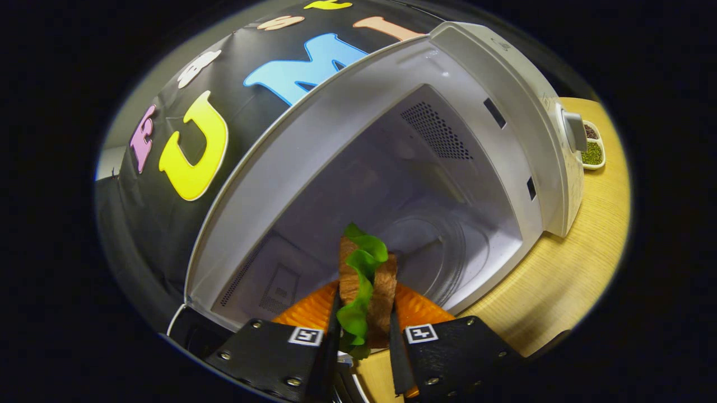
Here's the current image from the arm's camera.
If I'm looking through this camera, how far away is the sandwich at (x=367, y=286)? 9.9 cm
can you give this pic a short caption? gripper holding a sandwich at an open microwave
Estimate the true distance between the spot at (x=375, y=333) and the spot at (x=494, y=156). 14.8 cm
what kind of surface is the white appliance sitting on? a light wood surface
distance the sandwich at (x=367, y=286) and the spot at (x=372, y=291) 0.7 cm
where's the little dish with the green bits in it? next to the microwave, on the right
What is the Euclidean distance between the spot at (x=308, y=124) and the spot at (x=498, y=236)? 20.0 cm
